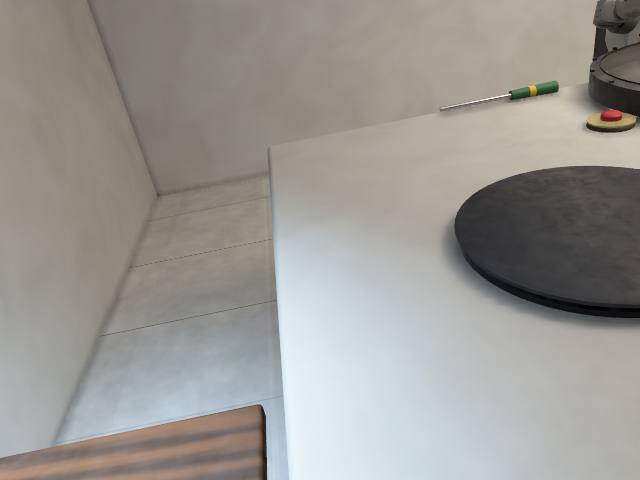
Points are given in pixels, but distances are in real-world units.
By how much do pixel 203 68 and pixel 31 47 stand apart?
48.87 inches

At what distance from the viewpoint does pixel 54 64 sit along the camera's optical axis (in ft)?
8.053

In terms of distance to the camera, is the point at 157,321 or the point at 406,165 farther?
the point at 157,321

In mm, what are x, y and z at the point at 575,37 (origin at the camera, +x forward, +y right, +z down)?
(3527, 1779, -1410)

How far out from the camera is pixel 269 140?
11.923 ft

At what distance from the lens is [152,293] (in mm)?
2597

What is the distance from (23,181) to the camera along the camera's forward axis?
1.968 m

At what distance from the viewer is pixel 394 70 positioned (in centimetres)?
349.6

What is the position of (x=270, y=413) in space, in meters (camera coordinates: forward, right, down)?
(1.782, -0.174, 0.610)

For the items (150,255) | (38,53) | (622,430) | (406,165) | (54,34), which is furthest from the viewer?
(150,255)

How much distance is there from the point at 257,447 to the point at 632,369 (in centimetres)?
61.1

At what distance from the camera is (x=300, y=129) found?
11.880 feet

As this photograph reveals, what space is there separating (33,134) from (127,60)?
53.69 inches

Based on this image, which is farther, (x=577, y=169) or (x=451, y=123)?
(x=451, y=123)

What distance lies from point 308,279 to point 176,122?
2.708m

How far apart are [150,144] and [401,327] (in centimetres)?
304.8

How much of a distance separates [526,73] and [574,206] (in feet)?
9.379

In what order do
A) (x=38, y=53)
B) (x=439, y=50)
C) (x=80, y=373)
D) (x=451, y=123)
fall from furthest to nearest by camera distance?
(x=439, y=50), (x=38, y=53), (x=80, y=373), (x=451, y=123)

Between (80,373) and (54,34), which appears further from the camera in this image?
(54,34)

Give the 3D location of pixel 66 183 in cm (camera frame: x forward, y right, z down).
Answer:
(232.7, -116.5, -26.0)

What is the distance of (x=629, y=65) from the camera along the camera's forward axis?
6.721ft

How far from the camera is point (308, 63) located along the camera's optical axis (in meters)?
3.410

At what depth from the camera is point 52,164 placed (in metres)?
2.230
